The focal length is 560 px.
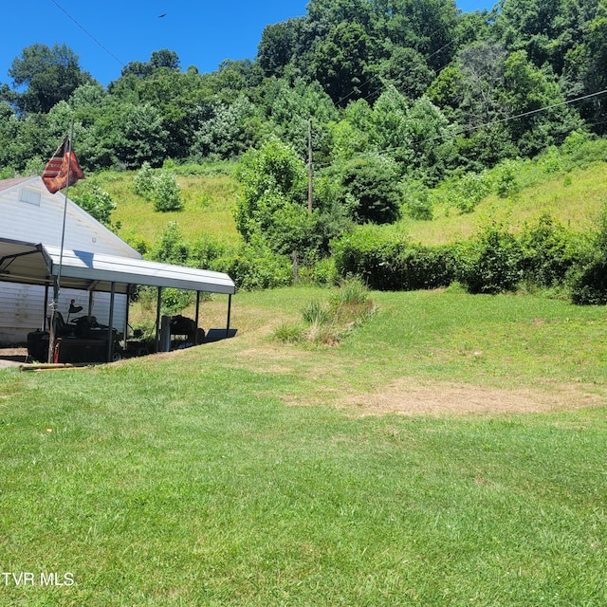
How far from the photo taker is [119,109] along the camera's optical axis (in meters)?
66.9

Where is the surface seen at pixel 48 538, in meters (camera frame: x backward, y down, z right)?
(-3.54, 1.48, -1.61)

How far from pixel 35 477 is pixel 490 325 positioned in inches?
562

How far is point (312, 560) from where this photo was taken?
3.44m

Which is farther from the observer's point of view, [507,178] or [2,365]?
[507,178]

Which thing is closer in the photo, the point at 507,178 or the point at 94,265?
the point at 94,265

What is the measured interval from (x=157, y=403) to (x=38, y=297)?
14.3 meters

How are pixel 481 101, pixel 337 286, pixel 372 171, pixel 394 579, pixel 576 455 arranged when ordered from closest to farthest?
1. pixel 394 579
2. pixel 576 455
3. pixel 337 286
4. pixel 372 171
5. pixel 481 101

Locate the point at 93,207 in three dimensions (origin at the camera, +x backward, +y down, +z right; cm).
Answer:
(-3500, -599, -1308)

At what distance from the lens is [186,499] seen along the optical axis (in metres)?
4.23

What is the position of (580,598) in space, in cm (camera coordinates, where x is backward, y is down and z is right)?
(-321, 168, 158)

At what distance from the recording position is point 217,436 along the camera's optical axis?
649 cm

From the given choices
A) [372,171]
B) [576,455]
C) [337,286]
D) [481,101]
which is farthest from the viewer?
[481,101]

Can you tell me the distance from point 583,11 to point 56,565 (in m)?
71.0

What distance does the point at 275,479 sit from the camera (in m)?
4.85

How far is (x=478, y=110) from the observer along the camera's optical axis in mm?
54000

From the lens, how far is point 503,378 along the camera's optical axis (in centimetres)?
1230

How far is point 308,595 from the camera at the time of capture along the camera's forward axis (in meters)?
3.07

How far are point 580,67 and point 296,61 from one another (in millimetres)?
39269

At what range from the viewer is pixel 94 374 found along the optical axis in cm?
1145

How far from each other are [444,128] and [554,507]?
52602 millimetres

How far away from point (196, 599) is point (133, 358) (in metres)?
11.7

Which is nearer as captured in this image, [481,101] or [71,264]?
[71,264]
